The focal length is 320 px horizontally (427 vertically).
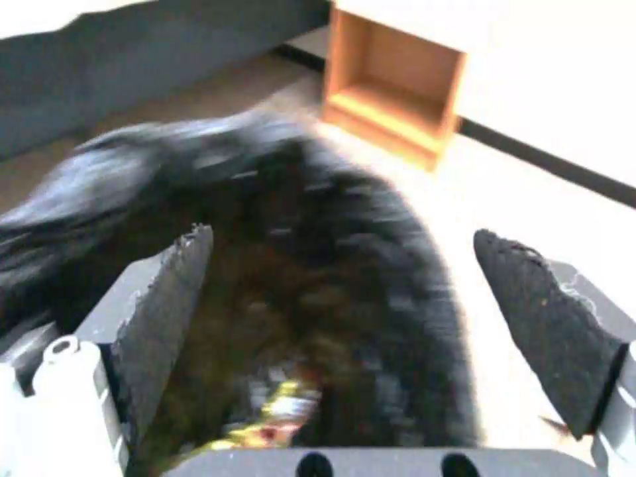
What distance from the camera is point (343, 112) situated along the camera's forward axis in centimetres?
106.5

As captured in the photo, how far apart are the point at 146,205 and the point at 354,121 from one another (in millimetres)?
945

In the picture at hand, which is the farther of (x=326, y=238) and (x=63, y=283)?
(x=326, y=238)

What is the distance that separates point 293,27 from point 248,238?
862 mm

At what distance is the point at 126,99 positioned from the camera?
1.923 ft

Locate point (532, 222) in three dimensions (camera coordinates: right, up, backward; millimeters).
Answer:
(594, 36, -883)

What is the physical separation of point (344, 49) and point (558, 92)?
26.84 inches

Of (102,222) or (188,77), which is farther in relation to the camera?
(188,77)

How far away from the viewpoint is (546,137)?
3.465 ft

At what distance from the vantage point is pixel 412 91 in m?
1.19

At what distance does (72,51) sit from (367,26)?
92.3 centimetres

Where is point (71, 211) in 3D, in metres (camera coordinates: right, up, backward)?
(-0.122, 0.011, -0.158)

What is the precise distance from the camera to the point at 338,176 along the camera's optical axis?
0.661 feet

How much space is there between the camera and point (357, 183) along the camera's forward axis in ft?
0.66

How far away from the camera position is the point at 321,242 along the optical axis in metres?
0.22

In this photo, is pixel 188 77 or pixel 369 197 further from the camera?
pixel 188 77

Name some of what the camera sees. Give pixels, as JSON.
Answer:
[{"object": "gold-brown foil wrapper", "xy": [279, 418]}]

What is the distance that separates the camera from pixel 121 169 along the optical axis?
173mm
